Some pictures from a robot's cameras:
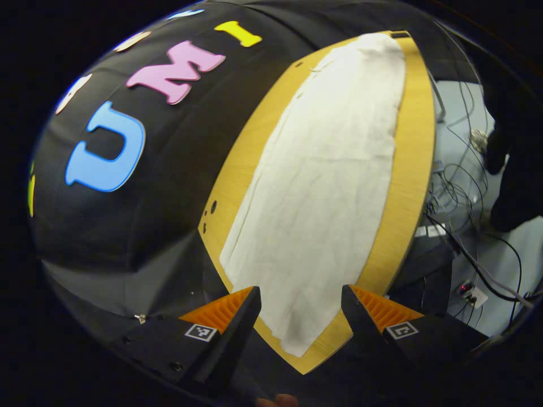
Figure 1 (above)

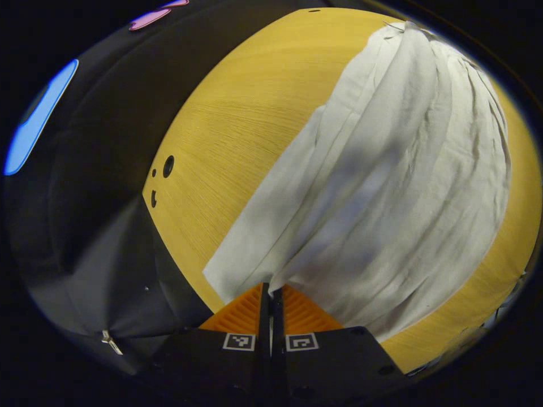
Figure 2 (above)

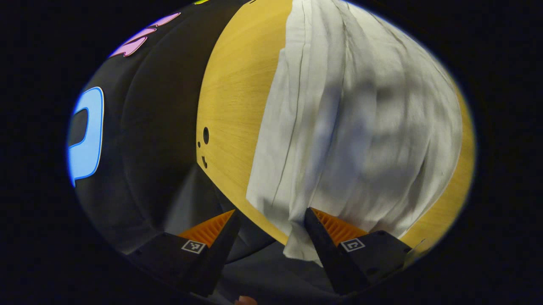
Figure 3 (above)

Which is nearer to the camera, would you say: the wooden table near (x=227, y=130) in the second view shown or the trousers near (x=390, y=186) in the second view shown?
the trousers
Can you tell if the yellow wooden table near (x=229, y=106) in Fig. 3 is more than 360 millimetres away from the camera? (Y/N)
N
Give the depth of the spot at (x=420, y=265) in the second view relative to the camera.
about 91 millimetres
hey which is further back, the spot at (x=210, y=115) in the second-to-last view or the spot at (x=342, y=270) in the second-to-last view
the spot at (x=210, y=115) in the second-to-last view
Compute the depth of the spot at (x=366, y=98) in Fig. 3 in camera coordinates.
about 81 millimetres
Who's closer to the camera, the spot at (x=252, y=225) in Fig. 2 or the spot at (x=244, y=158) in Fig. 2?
the spot at (x=252, y=225) in Fig. 2
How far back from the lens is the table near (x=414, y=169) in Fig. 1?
about 148 millimetres
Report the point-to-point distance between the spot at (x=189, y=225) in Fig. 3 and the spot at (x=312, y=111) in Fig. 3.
about 582 millimetres
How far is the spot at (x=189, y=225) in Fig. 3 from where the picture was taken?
about 398 millimetres
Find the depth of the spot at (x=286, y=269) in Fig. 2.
about 141 millimetres
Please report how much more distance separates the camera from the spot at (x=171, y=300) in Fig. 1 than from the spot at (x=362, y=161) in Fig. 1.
about 381 millimetres
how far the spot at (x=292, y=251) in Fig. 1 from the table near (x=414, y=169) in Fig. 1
about 204 millimetres
